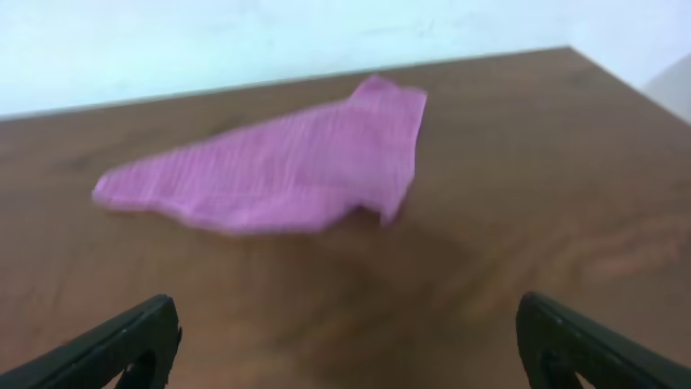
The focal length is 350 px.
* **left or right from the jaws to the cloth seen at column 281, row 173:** left
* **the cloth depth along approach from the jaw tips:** 0.23 m
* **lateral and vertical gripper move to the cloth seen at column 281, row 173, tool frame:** left: 0.06 m and down: 0.05 m
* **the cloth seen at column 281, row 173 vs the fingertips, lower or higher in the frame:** higher
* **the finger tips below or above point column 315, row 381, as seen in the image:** above
